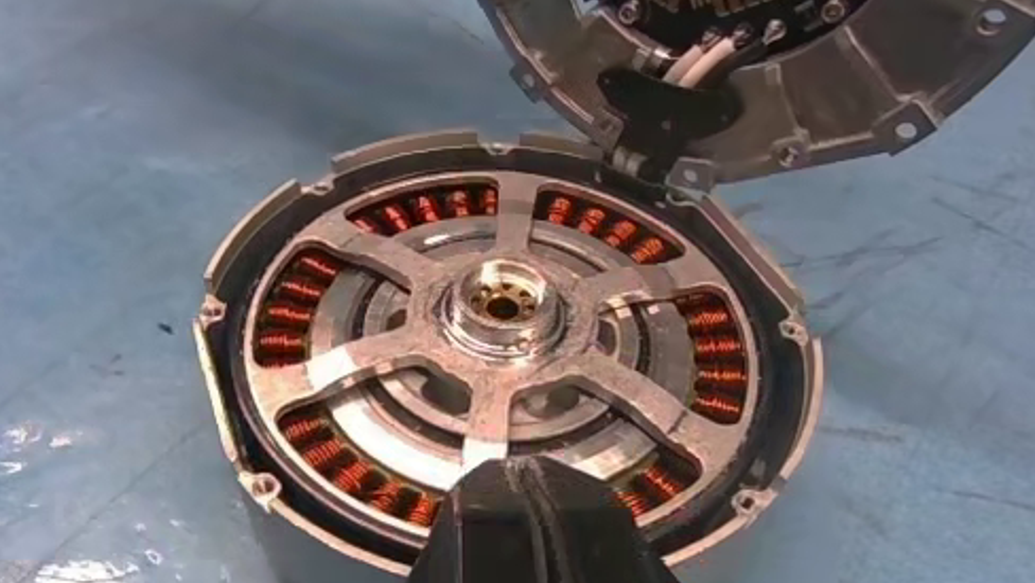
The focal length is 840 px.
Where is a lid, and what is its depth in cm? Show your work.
Location: (728, 30)
Endpoints: (499, 34), (1031, 34)
Apparent size = 1031 − 499 = 532 px
Physical size ≈ 8.1 cm
Depth = focal length × physical size / apparent size = 840 × 8.1 / 532 = 12.8 cm
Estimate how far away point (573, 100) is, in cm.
15.3
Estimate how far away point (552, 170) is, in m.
0.159
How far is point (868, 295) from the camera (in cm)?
18.2
